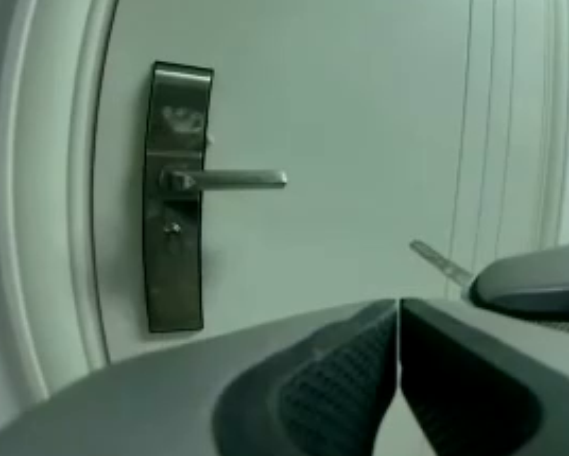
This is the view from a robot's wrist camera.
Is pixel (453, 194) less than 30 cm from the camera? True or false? false
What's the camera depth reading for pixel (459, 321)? 8.7 cm.
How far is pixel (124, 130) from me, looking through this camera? 36.9 cm.
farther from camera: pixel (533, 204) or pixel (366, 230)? Pixel (533, 204), by depth.
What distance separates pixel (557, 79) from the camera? 56.0 cm.
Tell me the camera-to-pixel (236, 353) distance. Close to 8.5 cm.
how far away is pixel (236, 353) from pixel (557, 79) They're about 93.7 cm apart.
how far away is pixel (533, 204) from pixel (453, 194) Somewhere around 31.5 cm.
